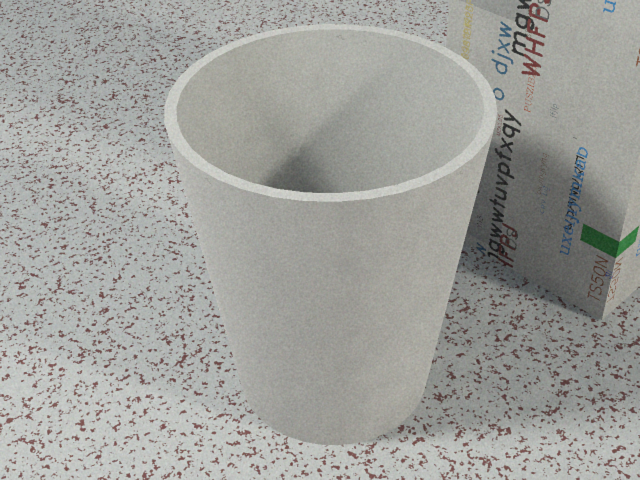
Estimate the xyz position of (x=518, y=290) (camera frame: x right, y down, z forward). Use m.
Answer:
(0.066, 0.017, 0.330)

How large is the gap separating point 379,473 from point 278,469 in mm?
28

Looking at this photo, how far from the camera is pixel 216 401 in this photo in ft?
0.967

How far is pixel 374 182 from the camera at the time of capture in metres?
0.293

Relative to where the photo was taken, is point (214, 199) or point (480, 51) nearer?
point (214, 199)

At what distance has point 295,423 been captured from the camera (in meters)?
0.277

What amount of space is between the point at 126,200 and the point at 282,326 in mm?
146

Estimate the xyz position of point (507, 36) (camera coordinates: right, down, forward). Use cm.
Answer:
(5.5, -6.0, 29.1)

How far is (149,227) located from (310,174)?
0.089 meters

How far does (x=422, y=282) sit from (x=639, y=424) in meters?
0.091

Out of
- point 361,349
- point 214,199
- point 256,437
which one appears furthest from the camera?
point 256,437

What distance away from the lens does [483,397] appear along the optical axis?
29.4 centimetres

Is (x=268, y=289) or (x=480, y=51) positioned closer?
(x=268, y=289)

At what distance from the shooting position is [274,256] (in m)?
0.227

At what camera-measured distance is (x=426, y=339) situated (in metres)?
0.265

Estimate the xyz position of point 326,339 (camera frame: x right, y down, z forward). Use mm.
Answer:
(2, 25, 246)

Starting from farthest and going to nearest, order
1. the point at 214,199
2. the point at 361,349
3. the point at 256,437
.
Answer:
the point at 256,437, the point at 361,349, the point at 214,199

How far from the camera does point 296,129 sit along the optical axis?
0.285 meters

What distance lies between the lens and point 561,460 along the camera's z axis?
276 millimetres

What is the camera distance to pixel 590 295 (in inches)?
12.43

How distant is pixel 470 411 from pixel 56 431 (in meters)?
0.121

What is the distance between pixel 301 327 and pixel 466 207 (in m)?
0.050
